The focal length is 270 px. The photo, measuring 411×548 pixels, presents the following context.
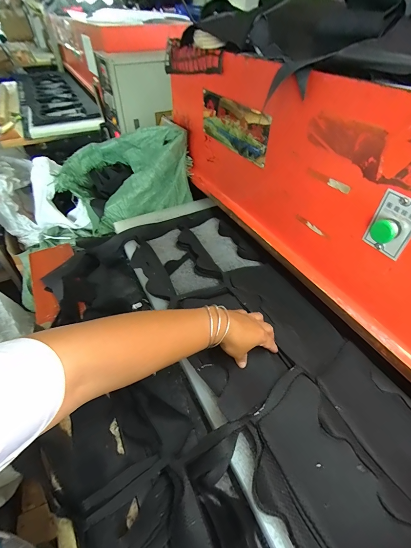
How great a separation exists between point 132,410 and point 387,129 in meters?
0.572

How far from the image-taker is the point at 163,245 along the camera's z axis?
29.96 inches

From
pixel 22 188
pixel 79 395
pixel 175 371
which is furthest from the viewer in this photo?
pixel 22 188

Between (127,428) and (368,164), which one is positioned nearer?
(368,164)

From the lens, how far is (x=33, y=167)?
51.28 inches

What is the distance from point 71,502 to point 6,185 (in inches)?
55.32

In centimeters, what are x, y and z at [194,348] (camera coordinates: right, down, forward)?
(-1.5, 10.4, 37.8)

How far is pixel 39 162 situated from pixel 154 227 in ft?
2.821

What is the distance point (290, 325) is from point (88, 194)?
0.791 metres

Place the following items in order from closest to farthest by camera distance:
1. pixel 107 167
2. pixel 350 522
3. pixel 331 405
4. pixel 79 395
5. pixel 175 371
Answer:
pixel 79 395
pixel 350 522
pixel 331 405
pixel 175 371
pixel 107 167

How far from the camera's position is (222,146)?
0.739m

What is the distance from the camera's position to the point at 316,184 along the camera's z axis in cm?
49.8

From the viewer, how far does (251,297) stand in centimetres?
59.5

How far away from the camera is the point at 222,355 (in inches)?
19.17

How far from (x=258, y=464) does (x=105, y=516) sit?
20.5 centimetres

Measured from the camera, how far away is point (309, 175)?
1.646 feet

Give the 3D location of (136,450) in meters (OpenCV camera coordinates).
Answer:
(-0.108, 0.278, 0.431)

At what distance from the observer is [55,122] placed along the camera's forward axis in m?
1.480

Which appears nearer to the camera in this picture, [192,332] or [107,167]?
[192,332]

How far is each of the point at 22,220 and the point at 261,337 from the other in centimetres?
148.4

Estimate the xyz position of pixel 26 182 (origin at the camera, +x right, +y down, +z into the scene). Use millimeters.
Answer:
(-916, -467, 1391)

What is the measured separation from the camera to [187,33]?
2.027 ft

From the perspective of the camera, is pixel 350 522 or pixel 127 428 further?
pixel 127 428
